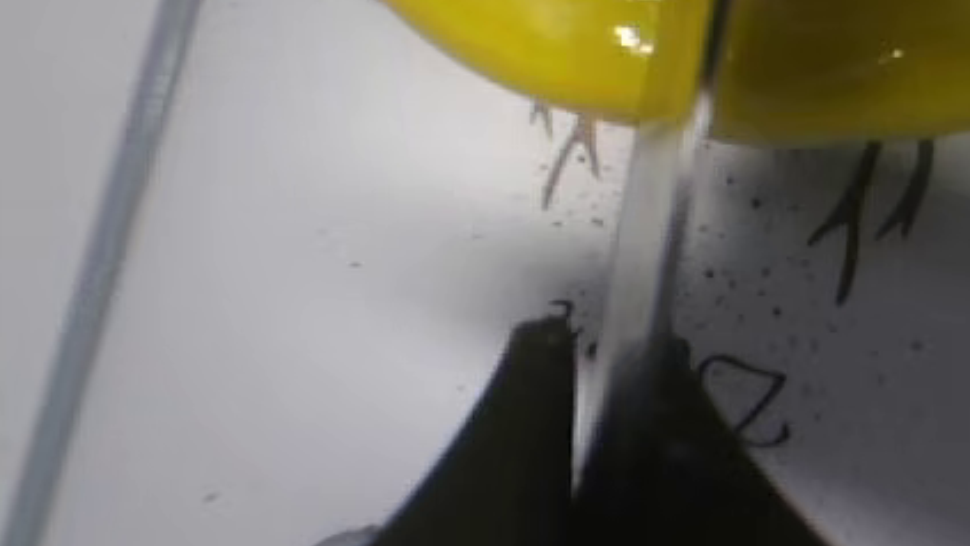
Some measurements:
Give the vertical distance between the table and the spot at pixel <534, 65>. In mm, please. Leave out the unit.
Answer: 30
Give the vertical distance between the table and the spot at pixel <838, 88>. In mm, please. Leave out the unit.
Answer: 34
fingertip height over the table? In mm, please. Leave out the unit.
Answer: 77
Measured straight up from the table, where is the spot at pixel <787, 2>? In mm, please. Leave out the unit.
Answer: 37
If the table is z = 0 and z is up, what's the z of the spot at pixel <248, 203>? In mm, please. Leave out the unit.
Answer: 0
